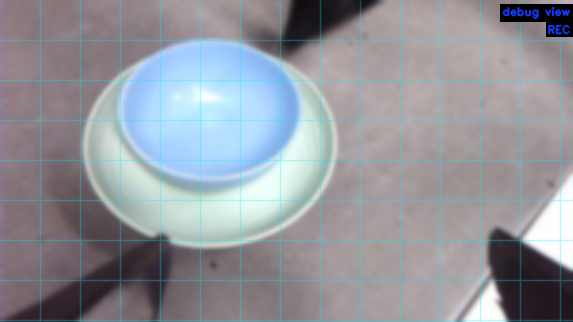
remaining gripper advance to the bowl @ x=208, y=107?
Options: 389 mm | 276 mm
276 mm
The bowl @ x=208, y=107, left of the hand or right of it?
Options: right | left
left
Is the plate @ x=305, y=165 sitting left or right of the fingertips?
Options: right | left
left
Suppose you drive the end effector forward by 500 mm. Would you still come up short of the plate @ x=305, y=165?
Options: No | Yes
No
